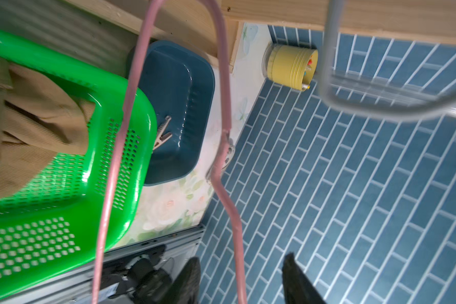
Need to align with the tan cloth located at (45, 121): what's my horizontal and vertical correction?
A) 23.7 cm to the left; 3.6 cm down
B) 23.7 cm to the right; 3.6 cm down
C) 23.7 cm to the left; 3.6 cm up
D) 23.7 cm to the right; 3.6 cm up
Answer:
C
Is the green basket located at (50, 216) to your left, gripper-wise?
A) No
B) Yes
Answer:
B
What forward distance along the tool axis separates the fingertips from the green basket?
A) 6.3 cm
B) 9.7 cm
C) 15.1 cm
Answer:
C
